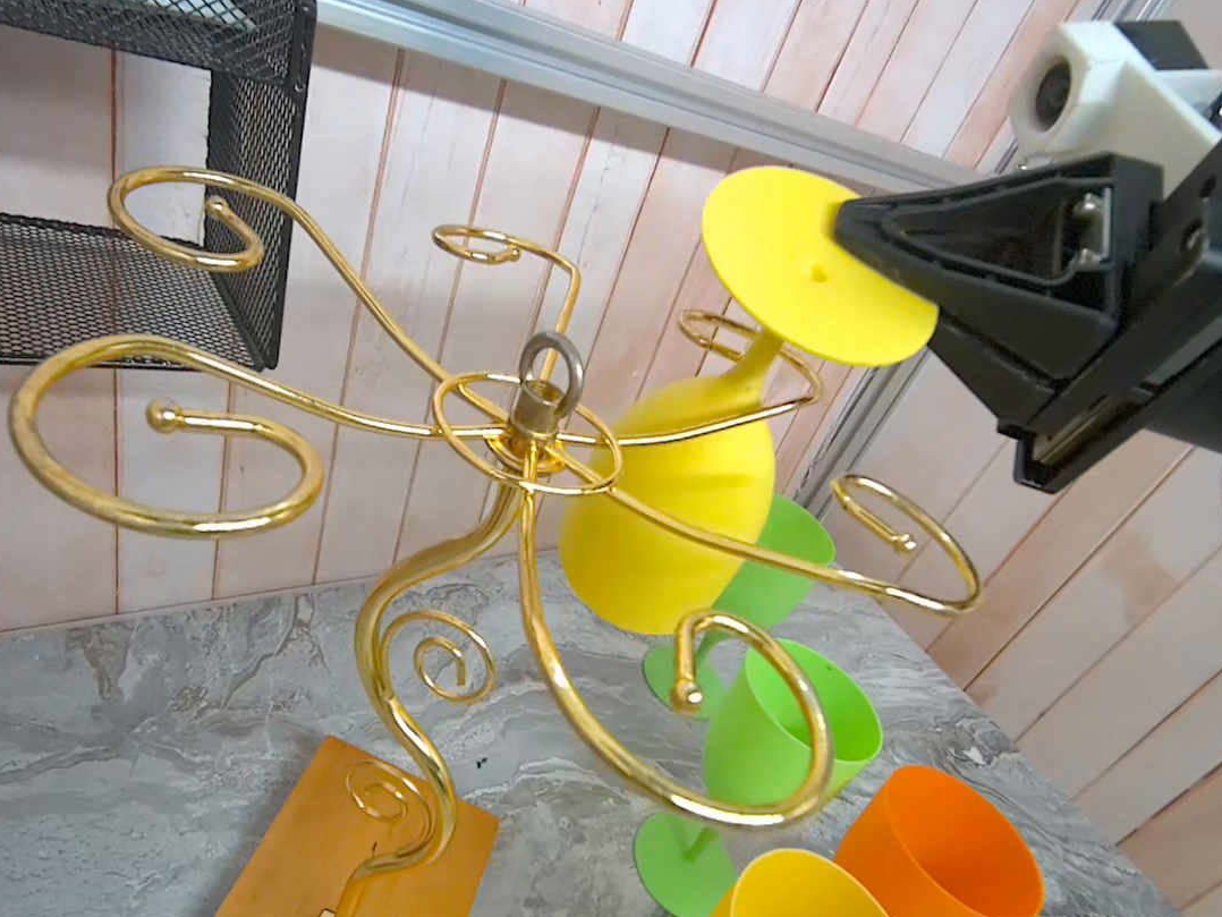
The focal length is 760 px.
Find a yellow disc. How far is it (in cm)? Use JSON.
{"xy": [863, 322], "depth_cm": 21.1}
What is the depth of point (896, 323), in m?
0.212
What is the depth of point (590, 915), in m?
0.461
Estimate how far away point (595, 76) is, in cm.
43.1
